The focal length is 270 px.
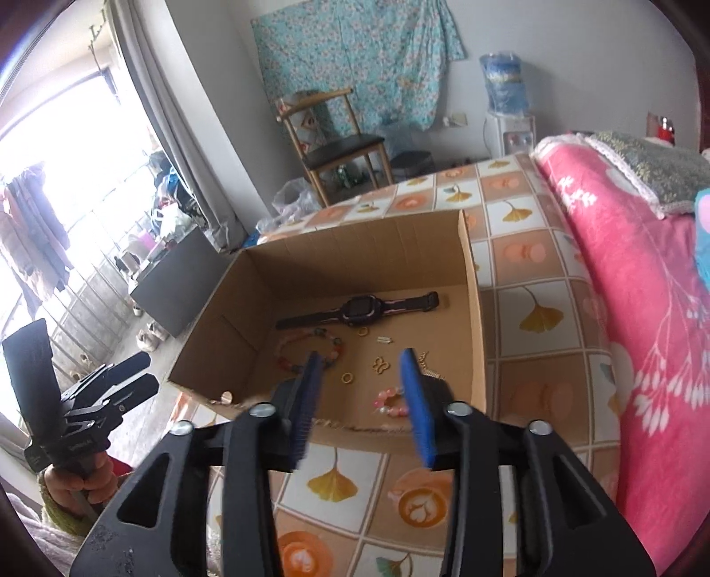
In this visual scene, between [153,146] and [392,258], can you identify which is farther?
[153,146]

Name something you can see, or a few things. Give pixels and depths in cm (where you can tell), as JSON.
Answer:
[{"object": "gold ring", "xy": [347, 377]}, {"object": "black watch", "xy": [355, 310], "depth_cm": 34.1}, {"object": "butterfly-shaped charm", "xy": [380, 365], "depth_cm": 29.2}, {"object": "small pink bead bracelet", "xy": [391, 401]}, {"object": "bed", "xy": [630, 310]}]

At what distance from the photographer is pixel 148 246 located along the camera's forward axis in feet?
4.465

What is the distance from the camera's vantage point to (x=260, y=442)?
62mm

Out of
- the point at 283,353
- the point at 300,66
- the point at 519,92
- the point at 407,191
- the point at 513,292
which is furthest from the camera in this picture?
the point at 300,66

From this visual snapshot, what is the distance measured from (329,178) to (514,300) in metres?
1.667

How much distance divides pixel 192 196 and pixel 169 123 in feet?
1.735

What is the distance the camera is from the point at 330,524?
0.184m

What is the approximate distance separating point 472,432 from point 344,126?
6.290 ft

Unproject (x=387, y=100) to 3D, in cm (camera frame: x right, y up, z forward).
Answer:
(14.9, 120.2, 141.2)

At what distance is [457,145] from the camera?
153.4cm

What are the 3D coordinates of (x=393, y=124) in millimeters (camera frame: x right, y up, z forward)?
(185, 1042, 1461)

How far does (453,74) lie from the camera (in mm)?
1183

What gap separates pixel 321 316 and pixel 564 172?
517 mm

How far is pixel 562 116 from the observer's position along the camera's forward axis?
111.8 cm

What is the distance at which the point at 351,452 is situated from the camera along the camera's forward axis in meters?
0.234

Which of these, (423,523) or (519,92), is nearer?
(423,523)

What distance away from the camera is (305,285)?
1.274 ft
